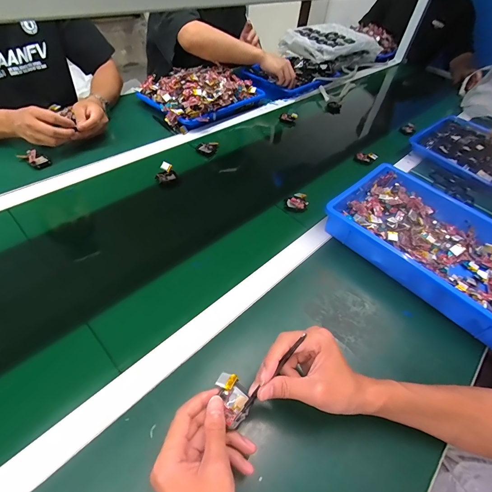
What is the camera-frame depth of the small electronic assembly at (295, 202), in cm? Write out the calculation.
Edge pixels: (285, 202), (308, 202)
Actual size across the line of sight ≈ 5.1 cm
Size in the image = 308 - 285 = 23 px
Focal length ≈ 290 px
Depth = focal length * actual size / size in the image = 290 * 5.1 / 23 = 64.3 cm
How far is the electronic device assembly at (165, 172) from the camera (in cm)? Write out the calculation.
Edge pixels: (164, 160), (164, 183)
Actual size across the line of sight ≈ 5.0 cm
Size in the image = 183 - 160 = 23 px
Depth = focal length * actual size / size in the image = 290 * 5.0 / 23 = 63.0 cm
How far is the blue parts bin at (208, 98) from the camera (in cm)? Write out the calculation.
Edge pixels: (137, 94), (264, 97)
Actual size across the line of sight ≈ 37.5 cm
Size in the image = sqrt((264 - 137)^2 + (97 - 94)^2) = 127 px
Depth = focal length * actual size / size in the image = 290 * 37.5 / 127 = 85.6 cm
